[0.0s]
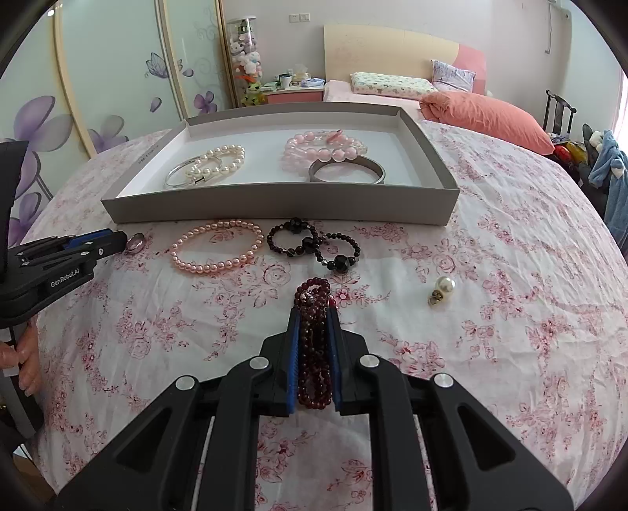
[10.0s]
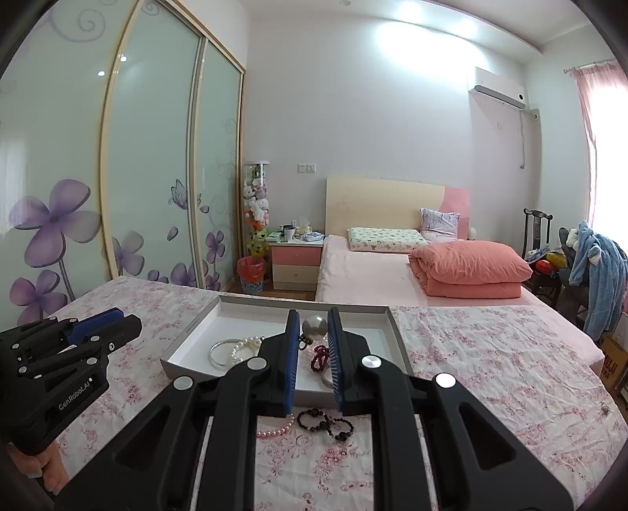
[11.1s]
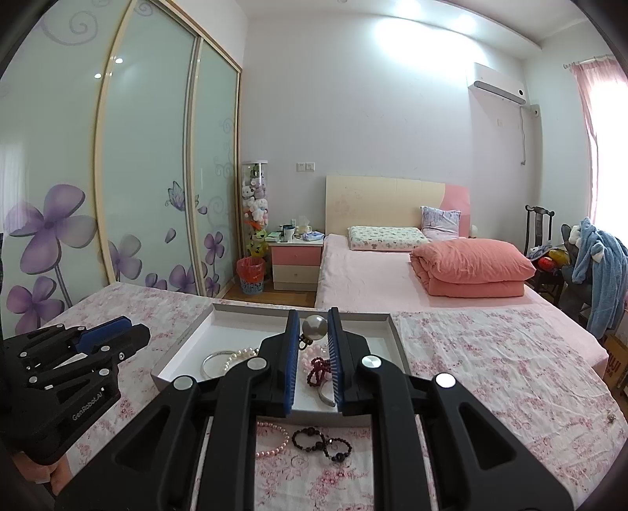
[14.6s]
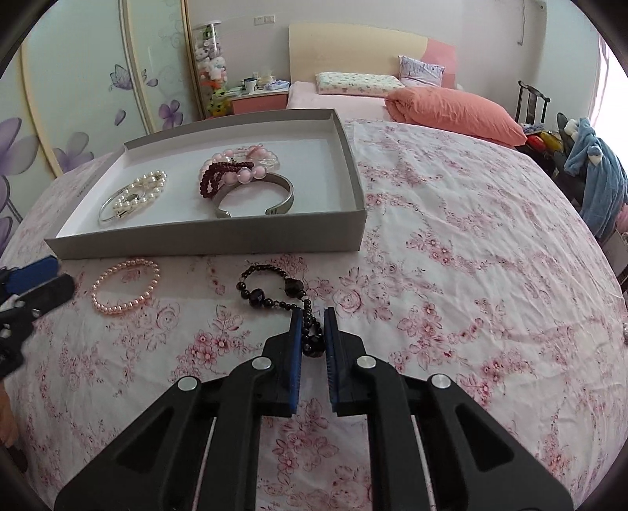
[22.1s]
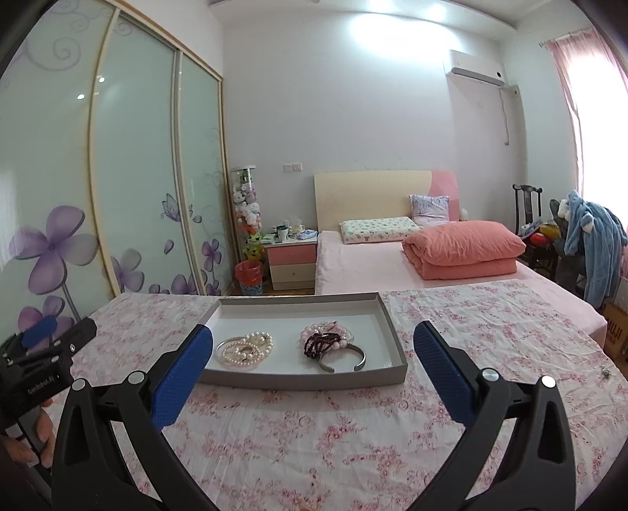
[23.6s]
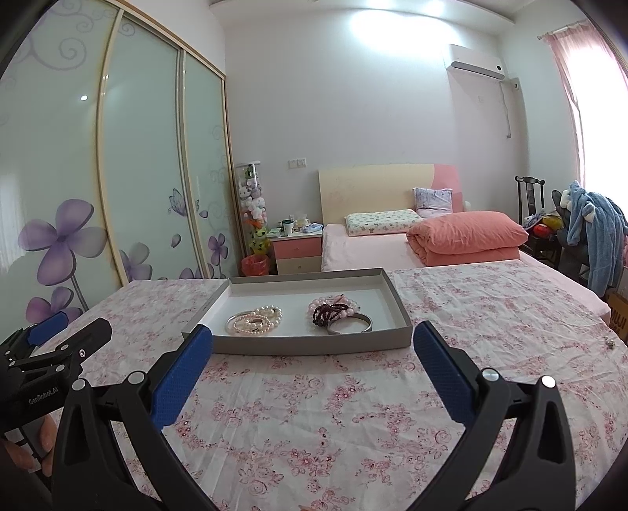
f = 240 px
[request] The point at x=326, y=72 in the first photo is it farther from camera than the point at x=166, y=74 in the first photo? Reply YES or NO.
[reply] YES.
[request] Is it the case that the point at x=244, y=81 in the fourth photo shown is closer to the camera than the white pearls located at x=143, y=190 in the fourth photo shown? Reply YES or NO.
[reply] NO.
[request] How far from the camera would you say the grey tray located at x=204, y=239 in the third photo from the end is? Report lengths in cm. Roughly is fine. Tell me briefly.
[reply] Roughly 14 centimetres.
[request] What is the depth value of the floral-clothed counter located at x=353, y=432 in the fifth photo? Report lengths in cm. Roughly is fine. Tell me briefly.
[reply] 21 centimetres from the camera.
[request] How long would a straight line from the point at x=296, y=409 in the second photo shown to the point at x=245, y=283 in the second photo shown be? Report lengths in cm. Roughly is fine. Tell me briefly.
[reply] 197 centimetres or so.
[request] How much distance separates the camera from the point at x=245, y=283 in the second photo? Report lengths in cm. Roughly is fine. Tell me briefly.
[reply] It's about 212 centimetres away.
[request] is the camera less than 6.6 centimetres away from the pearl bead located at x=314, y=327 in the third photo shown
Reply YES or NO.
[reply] NO.
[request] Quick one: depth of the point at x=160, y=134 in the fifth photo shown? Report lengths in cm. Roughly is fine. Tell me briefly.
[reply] The point at x=160, y=134 in the fifth photo shown sits about 122 centimetres away.
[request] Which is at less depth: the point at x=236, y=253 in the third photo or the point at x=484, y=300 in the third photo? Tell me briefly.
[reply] That would be the point at x=484, y=300 in the third photo.
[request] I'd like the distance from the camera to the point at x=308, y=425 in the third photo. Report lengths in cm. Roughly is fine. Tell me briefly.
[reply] About 22 centimetres.
